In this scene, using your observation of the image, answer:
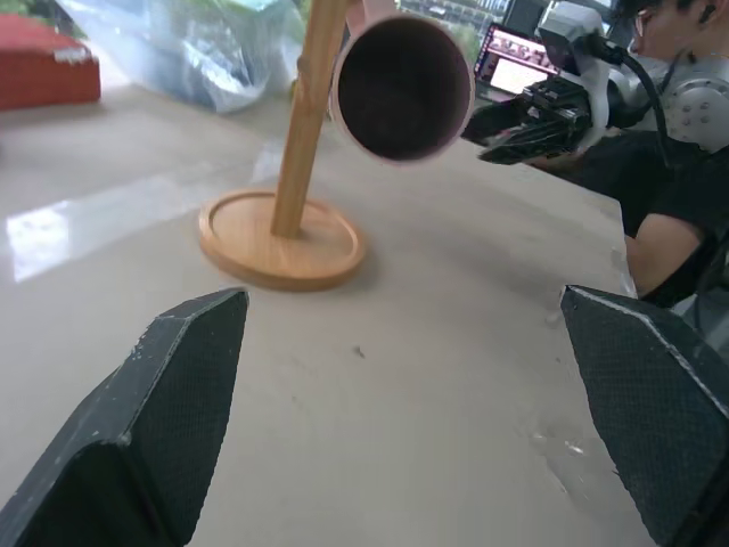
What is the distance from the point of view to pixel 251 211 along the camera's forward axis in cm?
34.6

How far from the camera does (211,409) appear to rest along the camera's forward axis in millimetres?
79

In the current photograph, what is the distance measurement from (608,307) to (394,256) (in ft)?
0.935

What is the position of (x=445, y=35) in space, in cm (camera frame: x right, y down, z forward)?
(5.0, -14.7, 27.4)

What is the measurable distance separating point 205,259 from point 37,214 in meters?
0.109

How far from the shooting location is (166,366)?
6.5 centimetres

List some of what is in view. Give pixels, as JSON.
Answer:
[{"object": "mug", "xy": [403, 84]}, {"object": "person", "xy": [685, 174]}]

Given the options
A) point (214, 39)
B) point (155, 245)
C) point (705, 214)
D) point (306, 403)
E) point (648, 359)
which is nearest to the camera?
point (648, 359)

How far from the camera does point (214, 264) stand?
0.295 m

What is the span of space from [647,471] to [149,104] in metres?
0.564

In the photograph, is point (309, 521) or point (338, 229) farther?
point (338, 229)

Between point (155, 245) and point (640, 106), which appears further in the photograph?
point (640, 106)

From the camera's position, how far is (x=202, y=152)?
0.437m

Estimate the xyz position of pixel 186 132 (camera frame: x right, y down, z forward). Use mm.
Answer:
(-186, -149, 467)

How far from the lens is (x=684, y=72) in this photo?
1.136 ft

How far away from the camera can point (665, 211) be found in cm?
77.4

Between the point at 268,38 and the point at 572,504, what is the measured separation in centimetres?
59.5

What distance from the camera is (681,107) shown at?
35.3 centimetres
